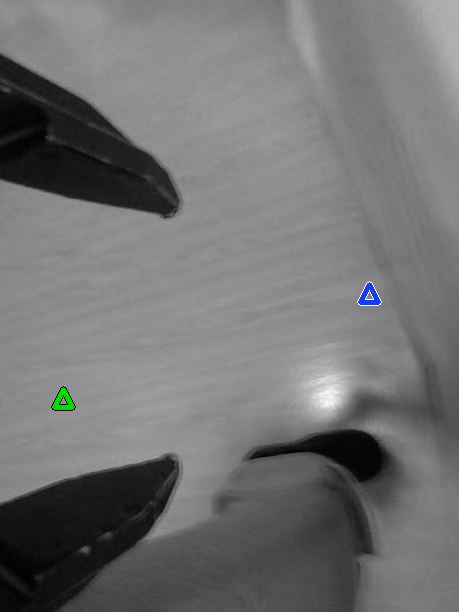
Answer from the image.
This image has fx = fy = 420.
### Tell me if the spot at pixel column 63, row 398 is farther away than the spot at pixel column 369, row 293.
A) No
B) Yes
B

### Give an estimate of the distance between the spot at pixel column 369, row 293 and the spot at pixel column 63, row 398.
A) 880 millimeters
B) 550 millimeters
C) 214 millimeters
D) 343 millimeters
B

